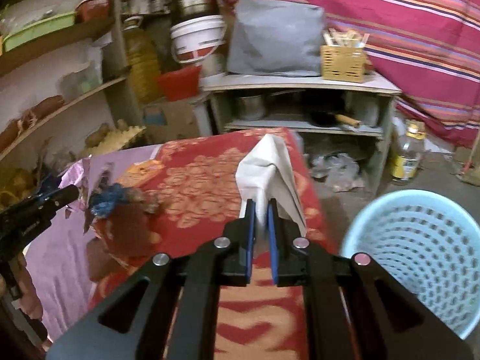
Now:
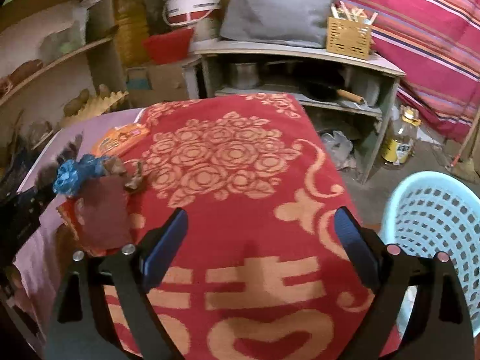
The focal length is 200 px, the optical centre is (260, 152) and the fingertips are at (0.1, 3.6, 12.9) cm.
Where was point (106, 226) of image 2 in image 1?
[130, 241]
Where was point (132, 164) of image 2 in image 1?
[149, 194]
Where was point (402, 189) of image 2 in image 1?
[372, 210]
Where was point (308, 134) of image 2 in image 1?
[294, 165]
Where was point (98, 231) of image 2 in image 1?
[123, 244]
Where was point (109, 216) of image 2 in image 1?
[132, 233]
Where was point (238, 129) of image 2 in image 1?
[237, 164]
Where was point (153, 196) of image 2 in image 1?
[167, 219]
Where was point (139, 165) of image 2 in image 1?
[156, 194]
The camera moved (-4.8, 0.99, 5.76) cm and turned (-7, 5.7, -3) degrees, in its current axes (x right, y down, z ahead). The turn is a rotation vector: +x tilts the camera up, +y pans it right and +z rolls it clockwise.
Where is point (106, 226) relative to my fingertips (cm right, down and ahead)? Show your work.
Match in image 1: (130, 241)
Lens distortion: too large to triangulate
Estimated depth ~ 15.1 cm
Right of the camera ~ -16.1 cm
Down from the camera ~ 7.8 cm
Offset = (right, down, depth) - fingertips = (-16.1, 7.8, 15.1) - (0.1, 3.6, 12.9) = (-16.2, 4.2, 2.2) cm
Is that point where the fingertips would close? no
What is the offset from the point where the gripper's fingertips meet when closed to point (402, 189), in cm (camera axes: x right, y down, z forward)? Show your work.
Match in image 1: (372, 210)
Lens distortion: too large to triangulate
Estimated depth ~ 18.8 cm
Right of the camera ~ 16.7 cm
Down from the camera ~ 4.4 cm
Offset = (right, down, depth) - fingertips = (16.7, 4.4, 18.8) - (0.1, 3.6, 12.9) = (16.6, 0.8, 5.9) cm
Is that point where the fingertips would close? no
